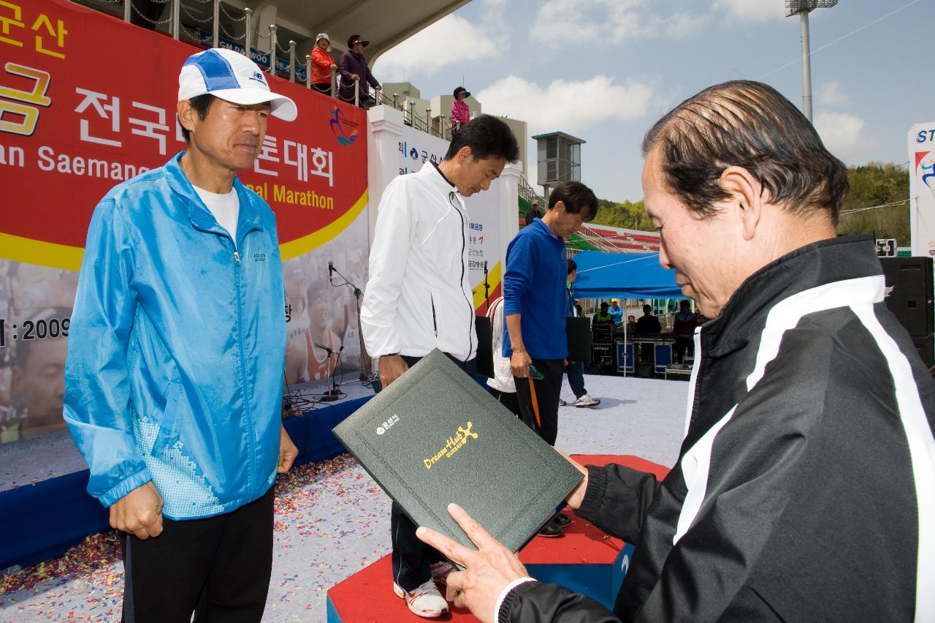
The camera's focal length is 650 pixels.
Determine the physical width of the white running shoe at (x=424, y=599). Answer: around 0.11 m
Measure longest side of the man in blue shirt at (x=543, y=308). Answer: around 1.54 m
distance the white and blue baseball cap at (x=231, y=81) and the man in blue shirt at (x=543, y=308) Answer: around 1.68 m
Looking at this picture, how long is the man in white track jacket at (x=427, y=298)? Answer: around 1.54 m
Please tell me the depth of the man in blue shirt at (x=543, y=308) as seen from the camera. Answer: around 2.86 m
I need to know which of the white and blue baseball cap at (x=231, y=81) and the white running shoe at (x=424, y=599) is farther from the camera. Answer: the white running shoe
